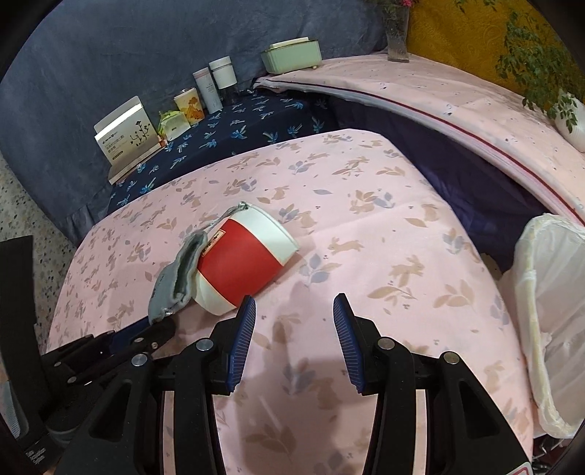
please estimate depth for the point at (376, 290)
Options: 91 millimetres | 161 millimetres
161 millimetres
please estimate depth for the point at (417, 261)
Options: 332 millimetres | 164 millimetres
164 millimetres
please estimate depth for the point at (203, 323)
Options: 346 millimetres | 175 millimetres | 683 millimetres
175 millimetres
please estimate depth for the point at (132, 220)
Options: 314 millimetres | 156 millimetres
314 millimetres
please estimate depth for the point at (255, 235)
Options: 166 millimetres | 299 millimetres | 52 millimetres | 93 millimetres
166 millimetres
